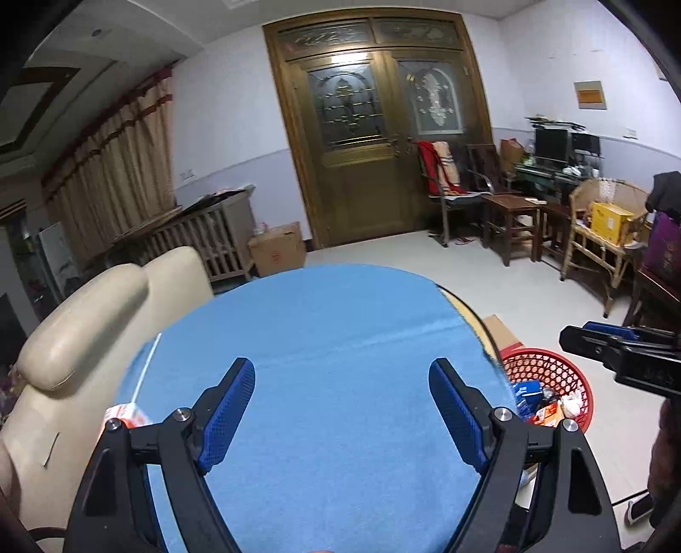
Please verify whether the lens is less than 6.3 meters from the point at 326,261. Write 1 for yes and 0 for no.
1
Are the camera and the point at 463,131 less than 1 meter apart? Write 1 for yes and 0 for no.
0
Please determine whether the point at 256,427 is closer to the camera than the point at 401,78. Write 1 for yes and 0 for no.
1
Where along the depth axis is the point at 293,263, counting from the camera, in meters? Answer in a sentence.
The point at 293,263 sits about 2.5 meters away.
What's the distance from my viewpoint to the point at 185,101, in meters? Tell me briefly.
About 1.9 meters from the camera.
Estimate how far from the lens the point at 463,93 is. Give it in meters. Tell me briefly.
2.1 meters, roughly.
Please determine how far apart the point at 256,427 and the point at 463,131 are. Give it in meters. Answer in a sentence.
It comes to 3.3 meters.
